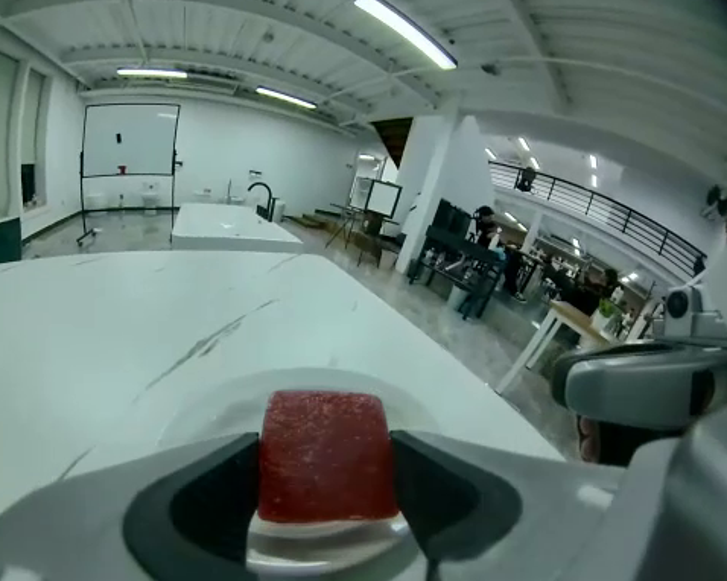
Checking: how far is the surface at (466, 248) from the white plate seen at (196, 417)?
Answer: 326.5 cm
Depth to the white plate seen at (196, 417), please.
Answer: 10.3 cm
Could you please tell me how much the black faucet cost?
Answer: I'm sorry, but I can't tell the faucet's price from a photo.
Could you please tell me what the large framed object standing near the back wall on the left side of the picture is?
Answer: A whiteboard on a stand
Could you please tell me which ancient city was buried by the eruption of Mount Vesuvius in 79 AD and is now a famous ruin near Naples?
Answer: That city was Pompeii.
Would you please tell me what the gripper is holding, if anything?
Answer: The gripper is holding a red, block-shaped object between its two fingers.
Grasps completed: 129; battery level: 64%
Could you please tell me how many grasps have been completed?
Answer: 129 grasps
